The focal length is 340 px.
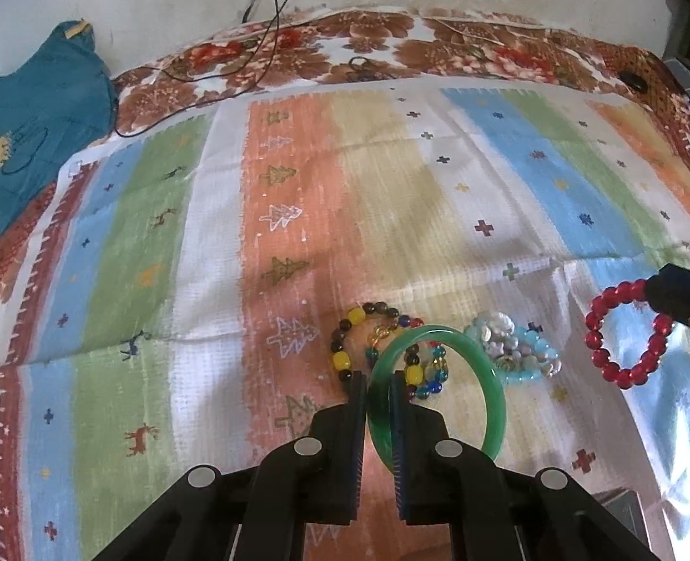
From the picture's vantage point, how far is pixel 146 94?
0.559 meters

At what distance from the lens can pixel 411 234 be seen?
1.012 ft

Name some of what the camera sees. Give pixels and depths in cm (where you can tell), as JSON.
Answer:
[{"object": "green bangle", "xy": [488, 377]}, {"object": "teal garment", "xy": [32, 121]}, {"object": "striped cloth", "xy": [288, 183], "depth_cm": 36.3}]

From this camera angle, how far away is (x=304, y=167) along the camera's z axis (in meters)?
0.378

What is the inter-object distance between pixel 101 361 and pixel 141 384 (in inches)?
2.31

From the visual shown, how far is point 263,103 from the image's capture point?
1.589ft

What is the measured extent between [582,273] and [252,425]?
1.025 feet

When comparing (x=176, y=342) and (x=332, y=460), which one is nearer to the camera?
(x=332, y=460)

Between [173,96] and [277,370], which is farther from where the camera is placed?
[173,96]

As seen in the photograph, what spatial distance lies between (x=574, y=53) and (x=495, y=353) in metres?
0.867

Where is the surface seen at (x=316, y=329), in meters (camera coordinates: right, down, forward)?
(-0.023, 0.038, 0.265)

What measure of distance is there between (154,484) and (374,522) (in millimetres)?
164

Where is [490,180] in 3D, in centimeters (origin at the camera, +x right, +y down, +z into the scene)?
(16.2, -11.6, 34.9)

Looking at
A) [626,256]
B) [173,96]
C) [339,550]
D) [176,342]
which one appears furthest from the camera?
[173,96]

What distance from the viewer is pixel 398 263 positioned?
291 millimetres

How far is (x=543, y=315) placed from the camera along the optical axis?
0.251m

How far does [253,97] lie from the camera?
50.5 centimetres

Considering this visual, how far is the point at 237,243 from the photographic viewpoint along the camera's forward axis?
318mm
